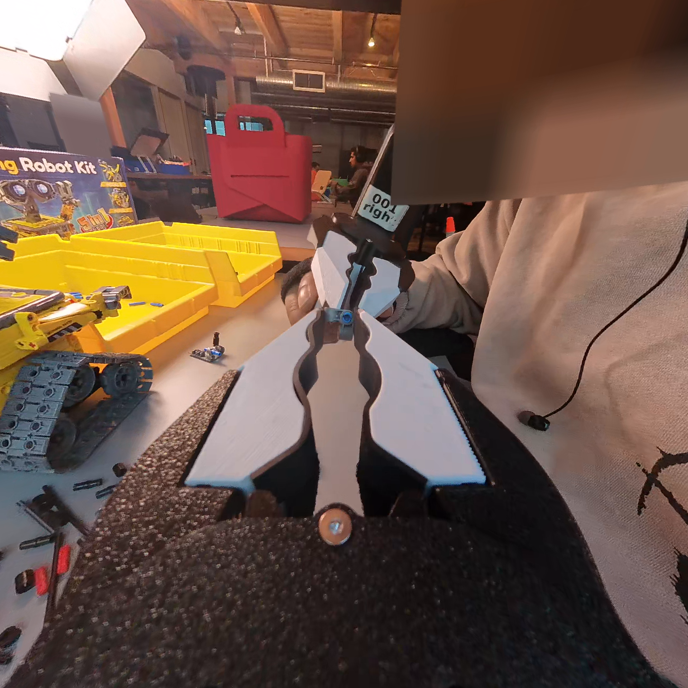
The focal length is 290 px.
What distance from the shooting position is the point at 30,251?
0.456 meters

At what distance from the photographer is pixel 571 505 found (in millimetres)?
192

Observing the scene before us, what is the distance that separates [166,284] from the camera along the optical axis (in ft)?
1.585

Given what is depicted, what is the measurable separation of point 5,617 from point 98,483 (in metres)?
0.076

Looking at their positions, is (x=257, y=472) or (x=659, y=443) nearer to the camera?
(x=257, y=472)

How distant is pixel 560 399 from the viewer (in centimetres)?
22.2

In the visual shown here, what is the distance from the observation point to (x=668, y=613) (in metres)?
0.145

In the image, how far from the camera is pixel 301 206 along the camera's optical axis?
1019 mm

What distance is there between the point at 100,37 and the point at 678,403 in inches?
32.15

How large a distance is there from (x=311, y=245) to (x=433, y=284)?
17.02 inches

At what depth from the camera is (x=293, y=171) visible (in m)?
0.966

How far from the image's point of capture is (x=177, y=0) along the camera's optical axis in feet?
12.930

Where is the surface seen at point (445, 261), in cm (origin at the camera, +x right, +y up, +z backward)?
(15.7, 12.8, -44.5)

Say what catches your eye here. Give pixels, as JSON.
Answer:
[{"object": "small grey connector", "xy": [348, 331]}]

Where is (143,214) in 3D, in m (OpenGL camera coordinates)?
(-0.587, 0.380, -0.844)

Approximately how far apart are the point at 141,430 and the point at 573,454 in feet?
1.159

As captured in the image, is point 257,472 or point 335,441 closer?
point 257,472

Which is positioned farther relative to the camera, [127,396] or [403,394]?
[127,396]
